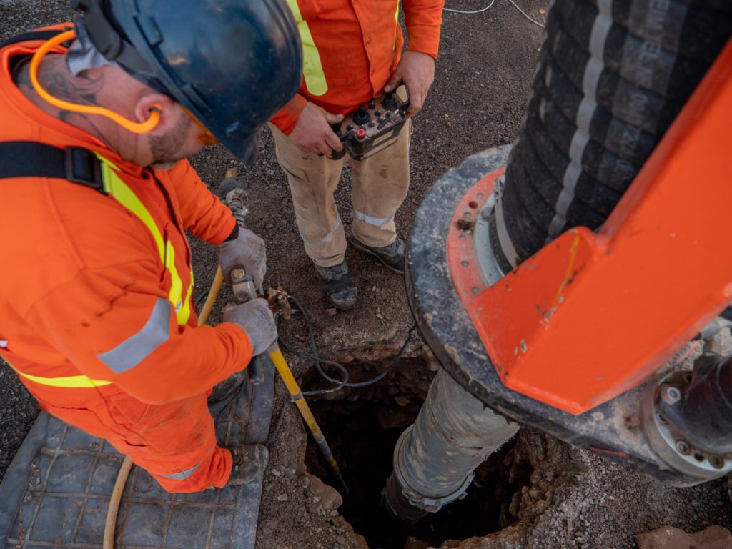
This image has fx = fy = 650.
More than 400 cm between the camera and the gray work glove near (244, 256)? nope
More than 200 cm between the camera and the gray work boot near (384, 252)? yep
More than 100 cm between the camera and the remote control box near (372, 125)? yep
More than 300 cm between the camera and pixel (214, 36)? nope
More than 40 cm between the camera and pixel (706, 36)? yep
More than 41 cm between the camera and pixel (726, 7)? yep
